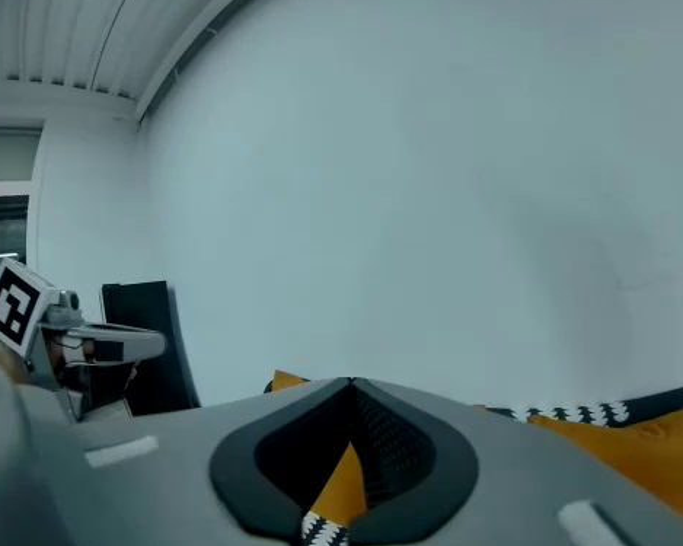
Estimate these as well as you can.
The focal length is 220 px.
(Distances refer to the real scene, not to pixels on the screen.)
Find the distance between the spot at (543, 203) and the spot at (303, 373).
~32.7 inches

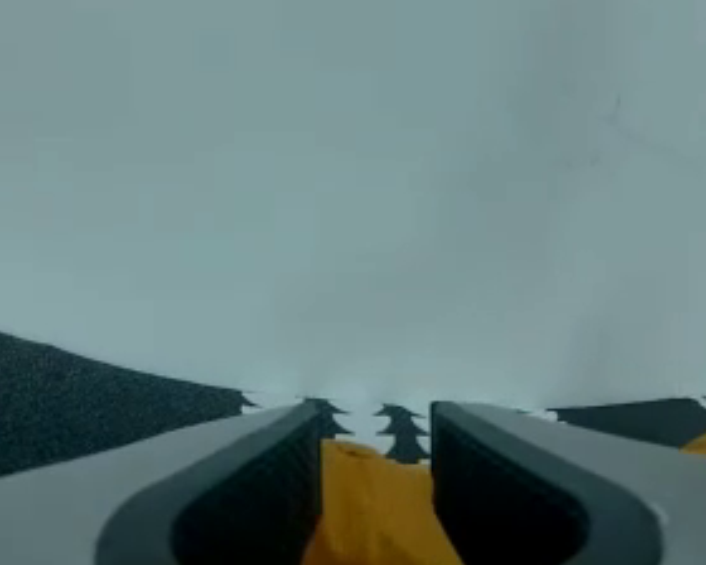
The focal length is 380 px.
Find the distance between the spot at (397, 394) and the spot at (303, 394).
~3.1 inches

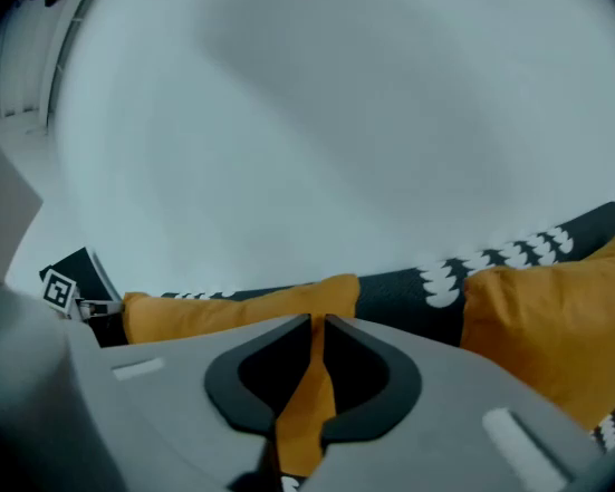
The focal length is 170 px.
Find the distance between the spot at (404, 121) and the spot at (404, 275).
~8.1 inches

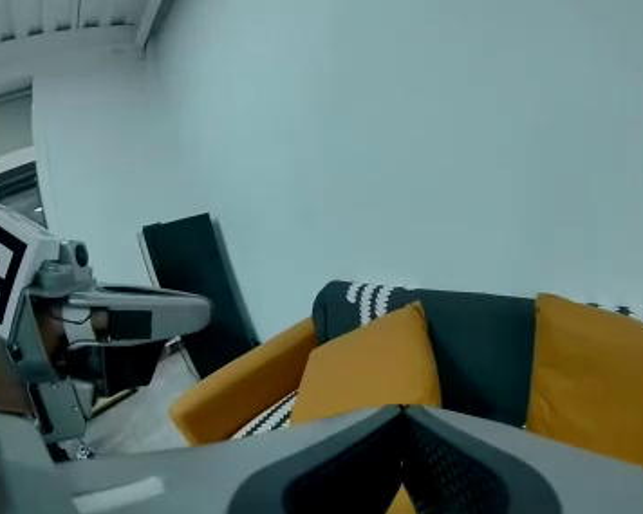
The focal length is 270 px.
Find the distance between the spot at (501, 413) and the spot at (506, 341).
~9.0 inches

